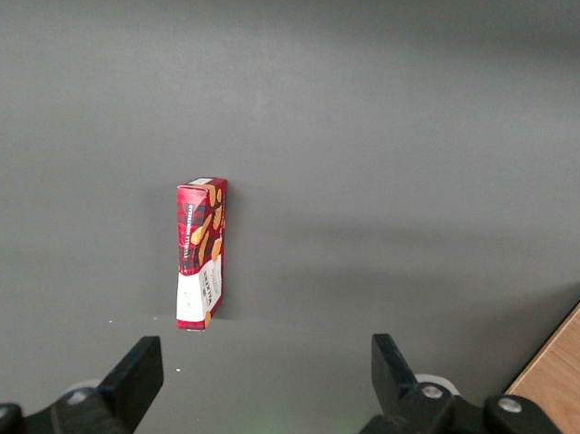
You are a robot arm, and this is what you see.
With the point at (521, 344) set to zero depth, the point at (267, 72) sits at -100 mm.
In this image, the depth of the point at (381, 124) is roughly 507 mm.
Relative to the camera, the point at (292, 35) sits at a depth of 481 mm.
